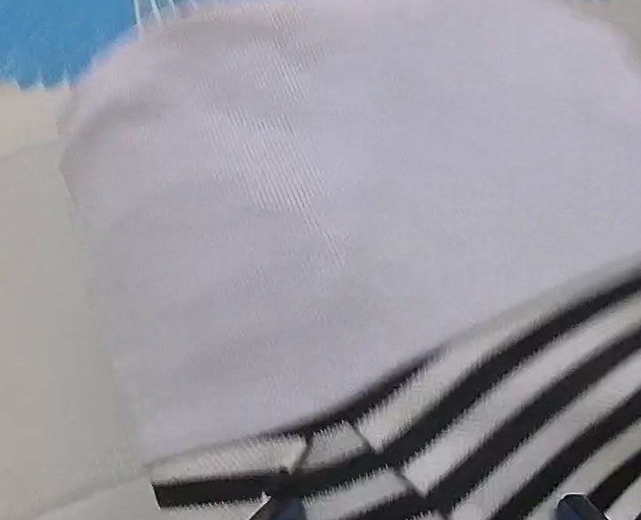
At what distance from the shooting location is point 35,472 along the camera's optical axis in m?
0.199

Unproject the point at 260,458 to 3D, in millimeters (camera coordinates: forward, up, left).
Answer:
(146, -45, 15)

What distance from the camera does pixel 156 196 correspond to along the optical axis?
178 millimetres

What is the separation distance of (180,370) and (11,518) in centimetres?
9.0

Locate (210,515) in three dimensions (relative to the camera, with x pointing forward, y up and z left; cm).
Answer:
(14.2, -5.7, 2.7)

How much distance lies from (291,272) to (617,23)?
305 mm

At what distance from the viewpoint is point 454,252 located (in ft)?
0.588

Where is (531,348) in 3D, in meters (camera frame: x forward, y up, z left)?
(0.166, -0.023, -0.055)

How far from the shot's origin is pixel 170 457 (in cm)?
15.2

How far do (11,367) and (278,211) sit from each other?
0.122 m

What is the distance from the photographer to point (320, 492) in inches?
5.51

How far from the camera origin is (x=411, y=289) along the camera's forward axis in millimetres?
171

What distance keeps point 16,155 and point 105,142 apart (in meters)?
0.116

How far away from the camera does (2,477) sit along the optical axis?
0.648 feet

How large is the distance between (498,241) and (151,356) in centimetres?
10.0

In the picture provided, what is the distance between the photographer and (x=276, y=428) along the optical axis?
14.9 centimetres

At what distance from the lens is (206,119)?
18.7cm
